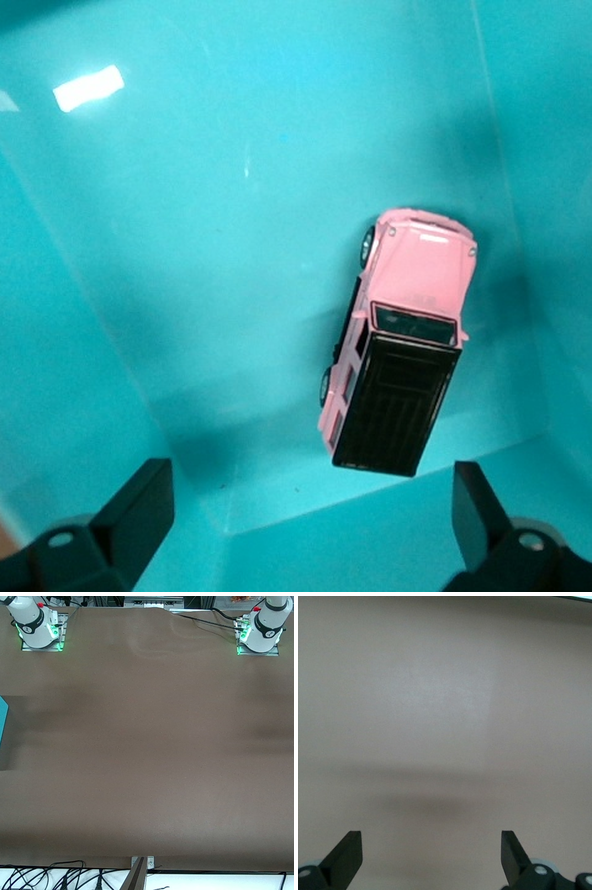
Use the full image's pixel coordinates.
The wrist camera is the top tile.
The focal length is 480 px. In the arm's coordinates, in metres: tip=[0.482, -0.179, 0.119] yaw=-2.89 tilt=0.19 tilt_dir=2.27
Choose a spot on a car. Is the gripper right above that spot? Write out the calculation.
Car: pixel (398, 339)
Where the gripper would land: (312, 364)
Offset right in the image ≈ 0.034 m
Offset up in the image ≈ 0.033 m
Image right, in the arm's axes = (cos(yaw), sin(yaw)) = (cos(-2.89), sin(-2.89)) = (-0.969, -0.249)
Image up, in the arm's axes = (-sin(yaw), cos(yaw)) = (0.249, -0.969)
Move = offset right * image right + offset up * image up = 0.034 * (-0.969, -0.249) + 0.033 * (0.249, -0.969) = (-0.025, -0.040) m
Target = tip + move = (0.482, -0.179) + (-0.025, -0.040) = (0.457, -0.219) m
Distance to move = sqrt((-0.025)^2 + (-0.040)^2) = 0.047 m
Lined up (within 0.02 m)? 0.047 >= 0.02, so no
